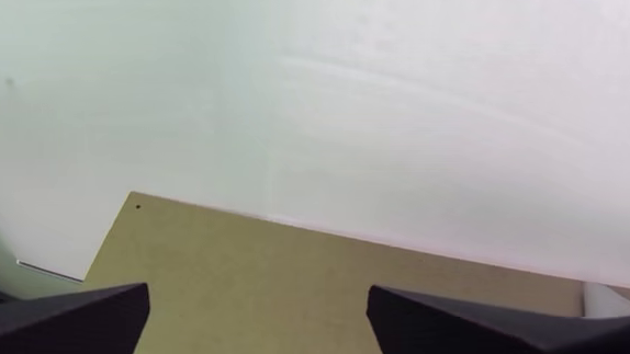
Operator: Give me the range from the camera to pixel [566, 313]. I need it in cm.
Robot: 52.0 cm
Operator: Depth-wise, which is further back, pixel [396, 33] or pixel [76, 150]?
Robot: pixel [76, 150]
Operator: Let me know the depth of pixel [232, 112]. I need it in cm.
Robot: 45.2 cm
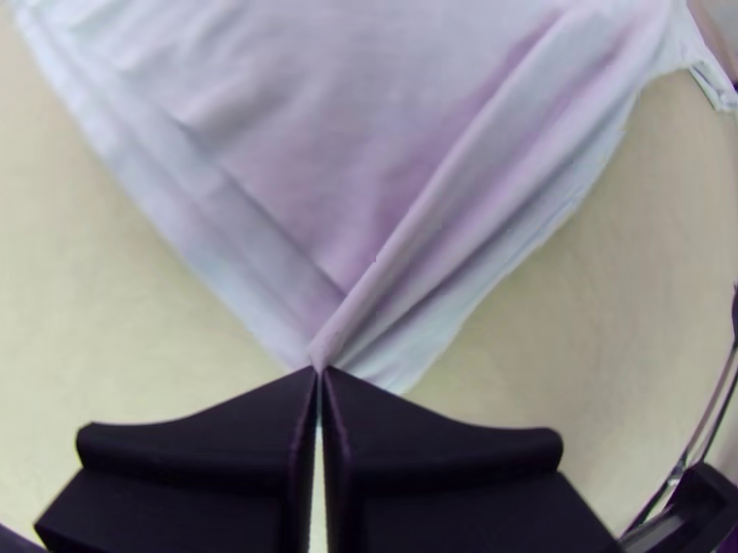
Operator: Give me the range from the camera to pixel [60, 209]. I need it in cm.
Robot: 11.7 cm
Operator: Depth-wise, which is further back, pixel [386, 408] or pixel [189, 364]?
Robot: pixel [189, 364]
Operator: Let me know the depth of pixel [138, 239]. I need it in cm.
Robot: 12.5 cm
